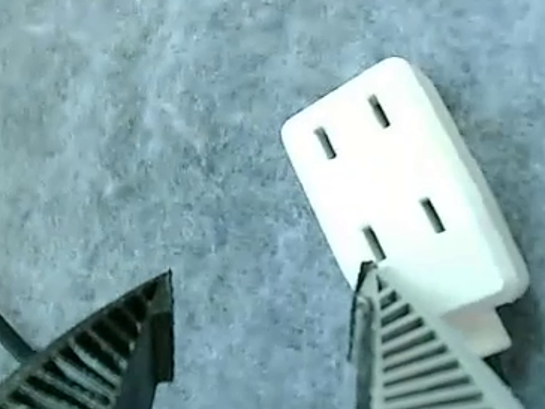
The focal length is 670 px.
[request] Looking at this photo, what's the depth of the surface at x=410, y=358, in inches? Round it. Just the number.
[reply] 4
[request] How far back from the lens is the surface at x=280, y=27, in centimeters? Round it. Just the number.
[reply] 15
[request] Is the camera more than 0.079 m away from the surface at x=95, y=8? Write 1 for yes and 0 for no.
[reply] 1
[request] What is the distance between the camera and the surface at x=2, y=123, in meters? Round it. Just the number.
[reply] 0.19
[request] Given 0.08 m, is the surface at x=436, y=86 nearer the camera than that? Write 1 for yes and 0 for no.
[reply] 0
